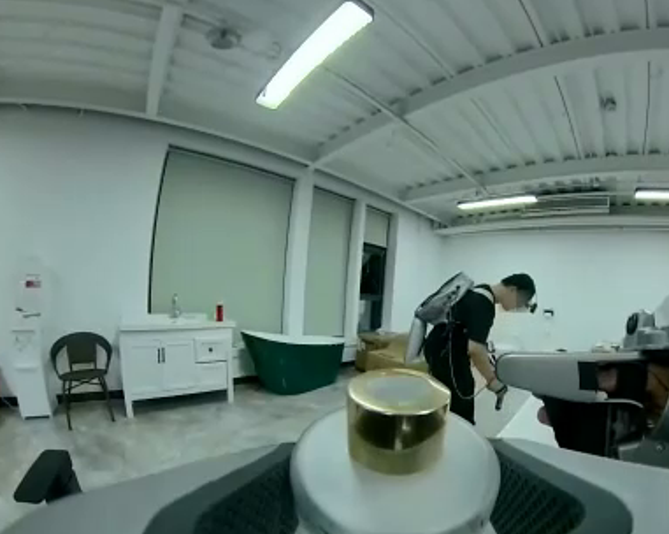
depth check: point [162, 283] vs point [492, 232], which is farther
point [492, 232]
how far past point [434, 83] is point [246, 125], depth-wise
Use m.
0.93 metres
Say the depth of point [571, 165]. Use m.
2.35 metres
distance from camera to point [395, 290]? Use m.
4.65 metres
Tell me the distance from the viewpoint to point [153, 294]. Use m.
2.64 metres
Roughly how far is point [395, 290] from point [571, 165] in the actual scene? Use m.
3.32 metres
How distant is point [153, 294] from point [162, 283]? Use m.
0.14 metres
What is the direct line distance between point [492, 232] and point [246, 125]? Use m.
4.44 metres
